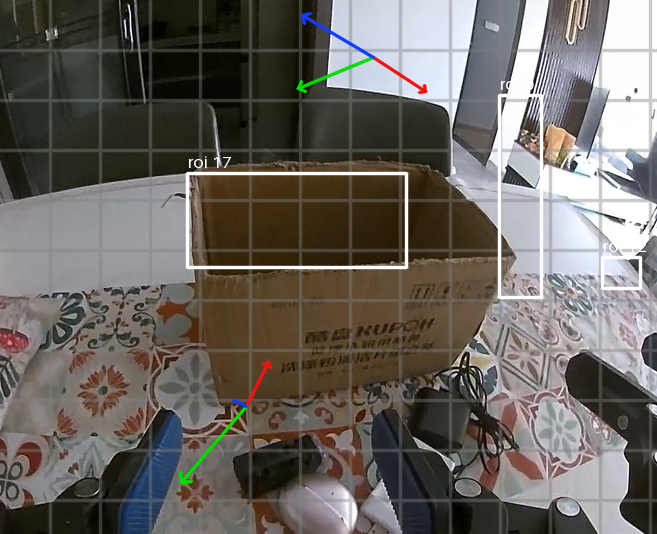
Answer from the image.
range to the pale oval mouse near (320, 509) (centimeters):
21.1
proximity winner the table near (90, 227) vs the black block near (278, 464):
black block
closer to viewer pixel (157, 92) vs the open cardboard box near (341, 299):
open cardboard box near (341, 299)
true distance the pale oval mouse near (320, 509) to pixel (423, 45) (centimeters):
156.8
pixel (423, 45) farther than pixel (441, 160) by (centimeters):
41.9
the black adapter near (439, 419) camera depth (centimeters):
28.0
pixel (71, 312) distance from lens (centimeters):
34.4
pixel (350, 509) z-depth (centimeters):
21.8
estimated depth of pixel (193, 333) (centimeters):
34.6
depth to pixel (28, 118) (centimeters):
113.1
